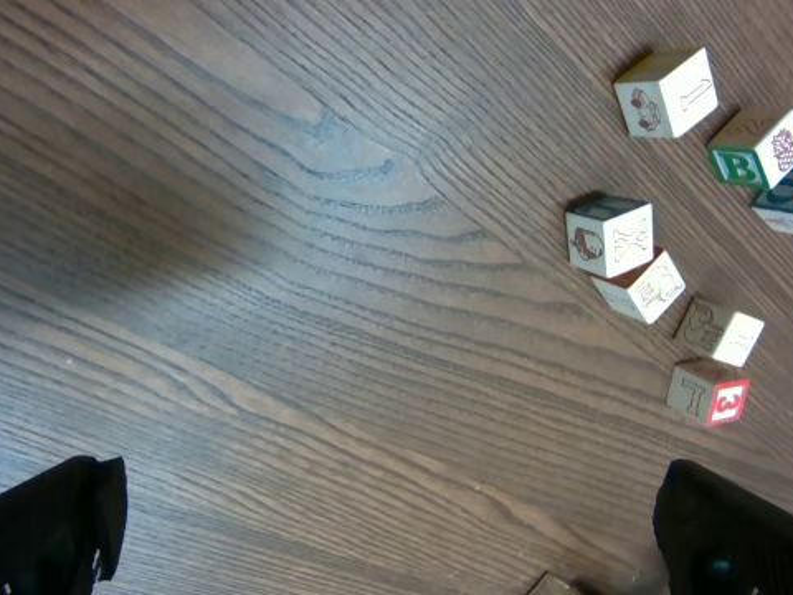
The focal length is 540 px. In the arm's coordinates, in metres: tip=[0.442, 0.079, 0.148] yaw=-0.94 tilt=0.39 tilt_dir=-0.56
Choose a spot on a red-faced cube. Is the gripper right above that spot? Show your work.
Red-faced cube: at (707, 387)
Spot straight below the gripper: (242, 273)
Error right in the picture ≈ 0.273 m
Error up in the picture ≈ -0.091 m
Picture right, in the arm's axes = (cos(yaw), sin(yaw)) = (cos(-0.94), sin(-0.94)) = (0.590, -0.808)
Picture up, in the arm's axes = (-sin(yaw), cos(yaw)) = (0.808, 0.590)
Move = error right × picture right + error up × picture up = 0.273 × (0.590, -0.808) + (-0.091) × (0.808, 0.590) = (0.088, -0.274) m
New position = tip + move = (0.442, 0.079) + (0.088, -0.274) = (0.530, -0.195) m
Length of the move = √(0.088² + (-0.274)²) = 0.288 m
Lined up (within 0.02 m)? 0.288 ≥ 0.02, so no
